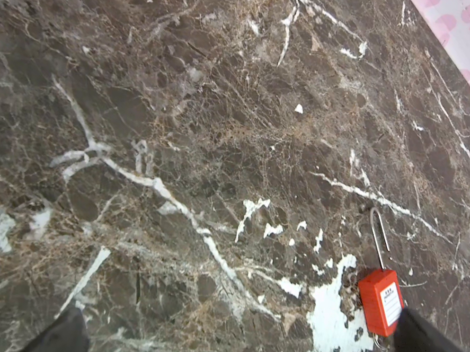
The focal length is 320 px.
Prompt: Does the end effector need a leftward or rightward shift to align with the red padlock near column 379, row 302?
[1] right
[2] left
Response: 1

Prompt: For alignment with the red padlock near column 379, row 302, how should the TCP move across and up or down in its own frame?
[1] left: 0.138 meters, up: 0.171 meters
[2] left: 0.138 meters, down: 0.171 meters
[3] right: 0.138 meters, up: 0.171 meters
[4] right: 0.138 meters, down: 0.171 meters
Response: 4

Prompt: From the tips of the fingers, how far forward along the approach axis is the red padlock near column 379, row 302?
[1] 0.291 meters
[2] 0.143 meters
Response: 2

